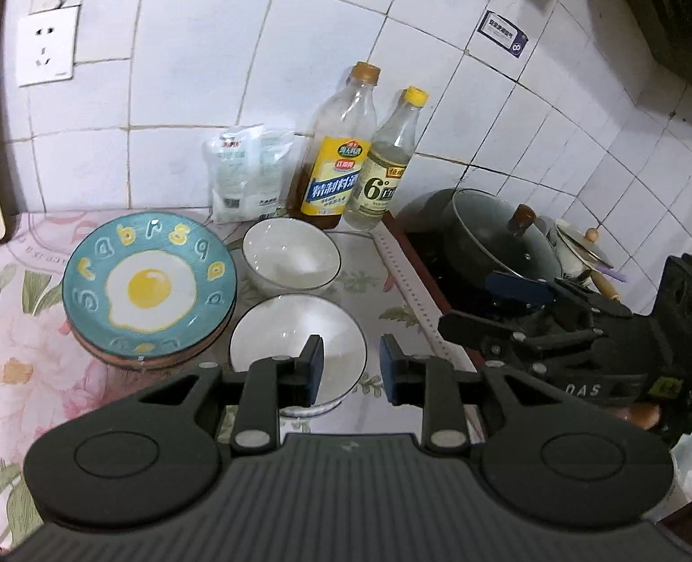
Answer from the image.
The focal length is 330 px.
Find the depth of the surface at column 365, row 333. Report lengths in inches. ~16.5 inches
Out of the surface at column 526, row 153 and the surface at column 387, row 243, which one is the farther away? the surface at column 526, row 153
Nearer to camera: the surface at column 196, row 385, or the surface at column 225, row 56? the surface at column 196, row 385
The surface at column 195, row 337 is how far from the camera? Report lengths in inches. ~11.4 inches
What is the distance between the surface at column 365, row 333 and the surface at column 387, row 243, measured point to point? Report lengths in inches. ~7.7 inches
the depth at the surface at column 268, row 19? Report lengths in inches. ~11.5 inches
